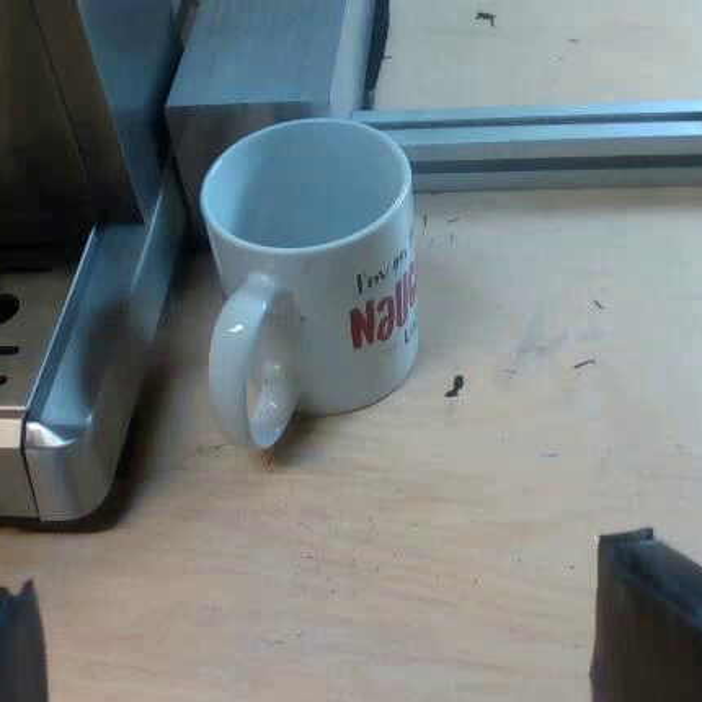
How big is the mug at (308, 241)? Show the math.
Real size ~ 12.0 cm
Endpoints: (303, 121), (316, 413)
Apparent size = sqrt((316 - 303)**2 + (413 - 121)**2) = 292 px
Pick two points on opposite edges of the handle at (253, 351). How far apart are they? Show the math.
Real size ~ 6.7 cm
Endpoints: (253, 273), (253, 446)
Apparent size = 446 - 273 = 173 px
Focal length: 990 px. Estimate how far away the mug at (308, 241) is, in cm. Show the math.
Distance from the camera = focal length * real size / apparent size = 990 * 12.0 / 292 = 40.7 cm
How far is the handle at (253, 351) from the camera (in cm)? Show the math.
Distance from the camera = focal length * real size / apparent size = 990 * 6.7 / 173 = 38.3 cm
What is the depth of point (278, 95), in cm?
44.7
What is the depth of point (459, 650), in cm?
35.3
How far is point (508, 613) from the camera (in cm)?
35.9
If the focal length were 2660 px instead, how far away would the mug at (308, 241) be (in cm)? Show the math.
Distance from the camera = focal length * real size / apparent size = 2660 * 12.0 / 292 = 109.3 cm
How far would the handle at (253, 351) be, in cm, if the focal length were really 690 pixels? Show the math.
Distance from the camera = focal length * real size / apparent size = 690 * 6.7 / 173 = 26.7 cm
